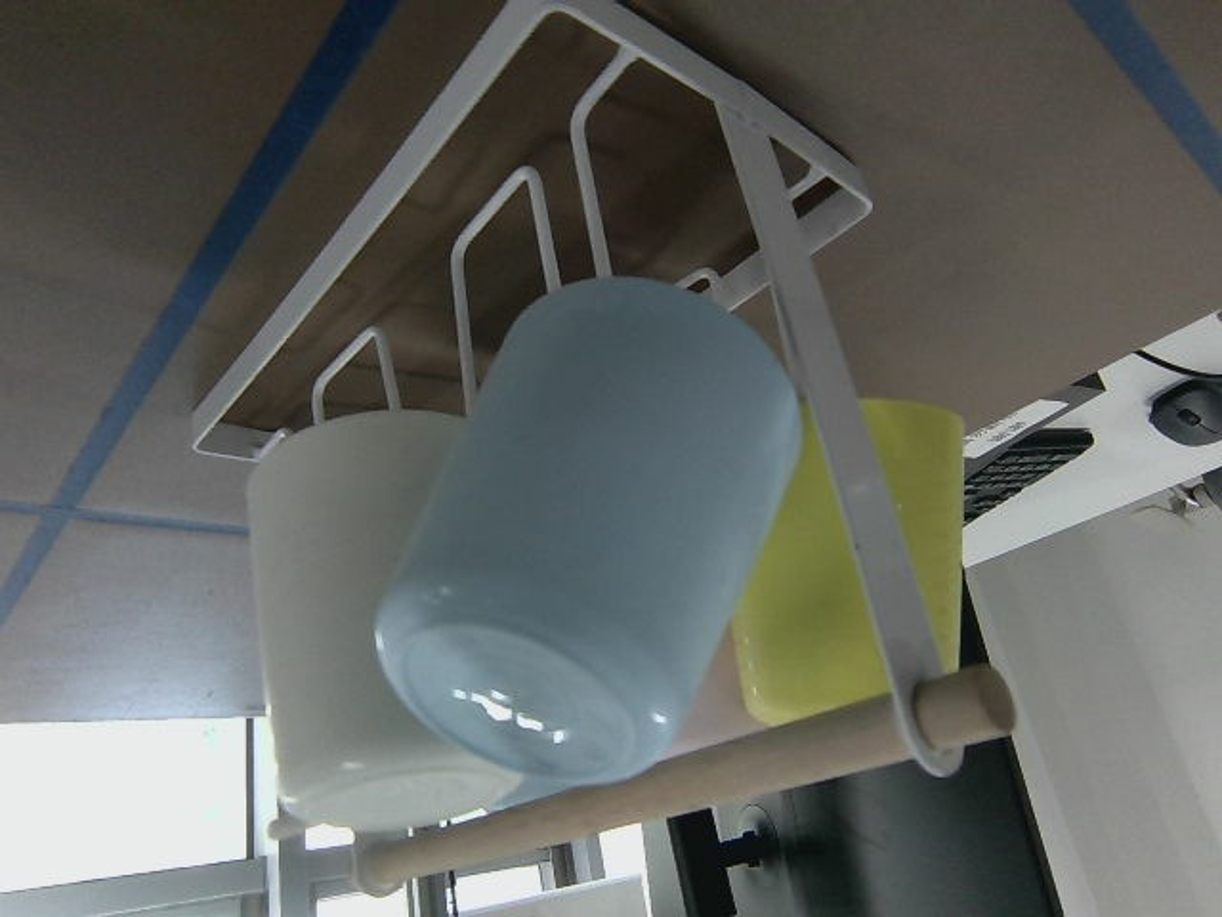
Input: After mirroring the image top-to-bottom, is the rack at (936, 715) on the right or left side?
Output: right
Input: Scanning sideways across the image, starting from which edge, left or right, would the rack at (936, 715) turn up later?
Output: left
